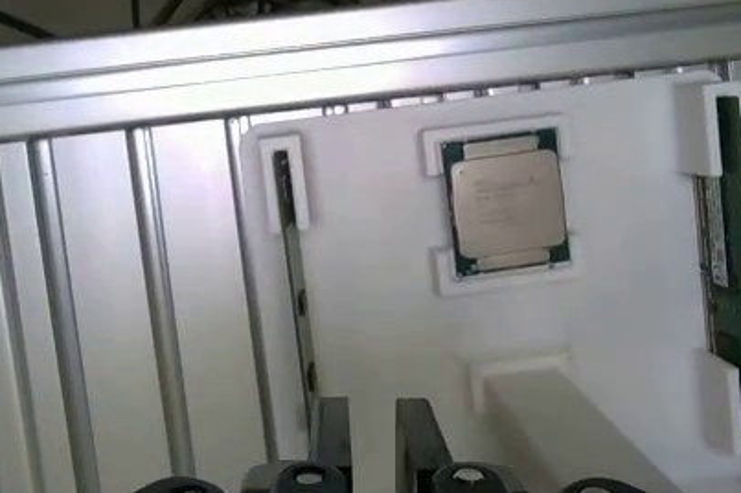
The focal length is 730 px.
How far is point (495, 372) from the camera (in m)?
0.285
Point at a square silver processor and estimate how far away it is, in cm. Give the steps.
Pixel: (508, 179)
Opposite edges: (501, 140), (515, 266)
Span in pixels = √((515 - 501)² + (266 - 140)²) = 127 px
Actual span ≈ 4.9 cm
Depth = focal length · actual span / span in pixels = 730 · 4.9 / 127 = 28.2 cm
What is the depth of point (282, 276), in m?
0.289
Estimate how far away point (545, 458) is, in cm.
21.5
